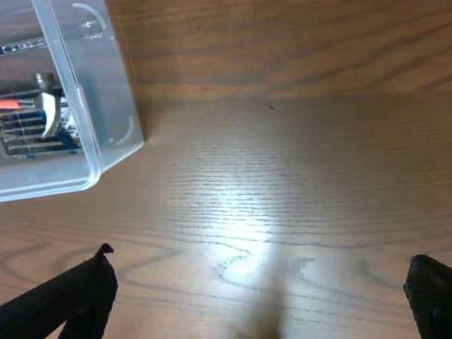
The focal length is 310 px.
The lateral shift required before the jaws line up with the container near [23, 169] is 27.9 cm to the left.
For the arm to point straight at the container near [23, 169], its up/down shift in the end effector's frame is 7.9 cm down.
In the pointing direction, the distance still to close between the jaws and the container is 25.0 cm.
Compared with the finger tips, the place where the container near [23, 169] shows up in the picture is higher.
